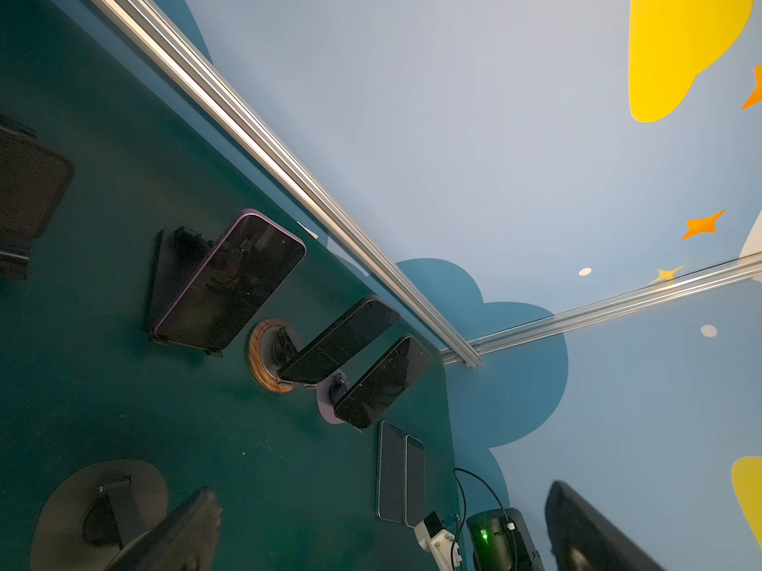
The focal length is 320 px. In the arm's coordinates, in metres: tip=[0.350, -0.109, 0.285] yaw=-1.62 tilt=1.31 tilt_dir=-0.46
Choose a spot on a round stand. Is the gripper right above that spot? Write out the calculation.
Round stand: at (261, 347)
Going straight down, the gripper lands at: (41, 542)
Offset right in the picture: about 0.120 m
Offset up in the picture: about 0.190 m
Picture right, in the arm's axes = (cos(yaw), sin(yaw)) = (cos(-1.62), sin(-1.62)) = (-0.049, -0.999)
Picture up, in the arm's axes = (-sin(yaw), cos(yaw)) = (0.999, -0.049)
Move = offset right * picture right + offset up * picture up = 0.120 * (-0.049, -0.999) + 0.190 * (0.999, -0.049) = (0.184, -0.129) m
Target = tip + move = (0.350, -0.109) + (0.184, -0.129) = (0.534, -0.238) m
Distance to move = sqrt(0.184^2 + (-0.129)^2) = 0.225 m
Lined up (within 0.02 m)? 0.225 >= 0.02, so no
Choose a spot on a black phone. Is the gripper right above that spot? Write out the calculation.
Black phone: at (371, 315)
Going straight down, the gripper lands at: (41, 542)
Offset right in the picture: about 0.147 m
Offset up in the picture: about 0.191 m
Picture right, in the arm's axes = (cos(yaw), sin(yaw)) = (cos(-1.62), sin(-1.62)) = (-0.049, -0.999)
Picture up, in the arm's axes = (-sin(yaw), cos(yaw)) = (0.999, -0.049)
Move = offset right * picture right + offset up * picture up = 0.147 * (-0.049, -0.999) + 0.191 * (0.999, -0.049) = (0.184, -0.156) m
Target = tip + move = (0.350, -0.109) + (0.184, -0.156) = (0.534, -0.265) m
Distance to move = sqrt(0.184^2 + (-0.156)^2) = 0.241 m
Lined up (within 0.02 m)? 0.241 >= 0.02, so no
